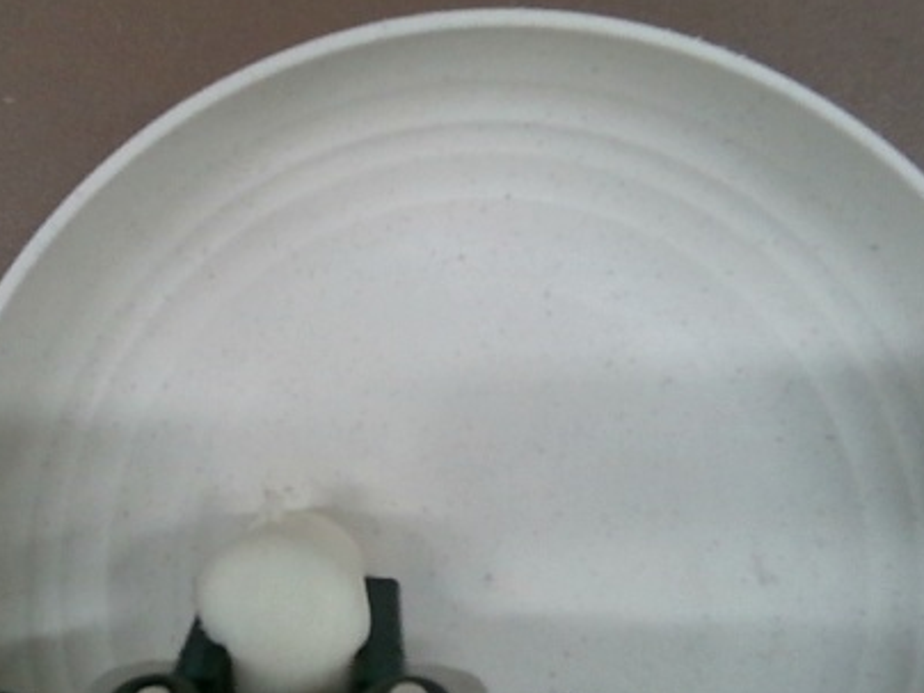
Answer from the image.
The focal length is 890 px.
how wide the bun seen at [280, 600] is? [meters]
0.023 m
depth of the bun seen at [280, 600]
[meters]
0.130 m
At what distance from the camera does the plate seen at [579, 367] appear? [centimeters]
16.2 cm
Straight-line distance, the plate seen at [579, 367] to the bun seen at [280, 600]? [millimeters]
69 mm
